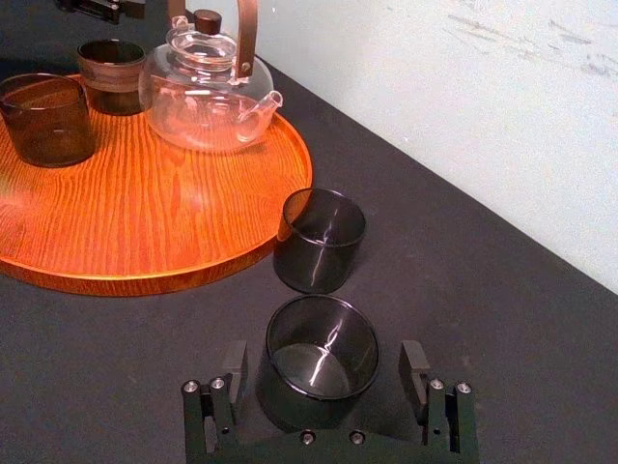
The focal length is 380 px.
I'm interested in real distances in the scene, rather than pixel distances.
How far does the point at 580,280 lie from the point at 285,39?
50.7 cm

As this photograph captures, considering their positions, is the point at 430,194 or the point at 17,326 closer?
the point at 17,326

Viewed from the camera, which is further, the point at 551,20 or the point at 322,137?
the point at 322,137

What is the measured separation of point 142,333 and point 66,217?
5.09 inches

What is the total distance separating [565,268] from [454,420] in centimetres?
31.9

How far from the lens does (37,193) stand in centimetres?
31.7

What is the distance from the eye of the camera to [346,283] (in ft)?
1.042

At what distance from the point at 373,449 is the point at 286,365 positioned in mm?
140

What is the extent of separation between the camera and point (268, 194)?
1.230 ft

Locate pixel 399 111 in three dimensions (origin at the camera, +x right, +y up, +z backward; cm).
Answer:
(11.2, 16.1, -48.3)

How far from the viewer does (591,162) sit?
35.5 cm

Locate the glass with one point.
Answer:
(321, 371)

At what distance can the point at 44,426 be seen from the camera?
0.204 meters

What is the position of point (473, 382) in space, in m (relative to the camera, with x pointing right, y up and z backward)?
(0.117, -0.104, -0.273)

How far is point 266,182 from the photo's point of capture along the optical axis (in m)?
0.388

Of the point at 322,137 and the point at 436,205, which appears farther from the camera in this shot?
the point at 322,137

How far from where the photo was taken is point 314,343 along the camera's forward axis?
26.6 cm

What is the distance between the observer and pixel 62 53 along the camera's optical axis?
508 millimetres
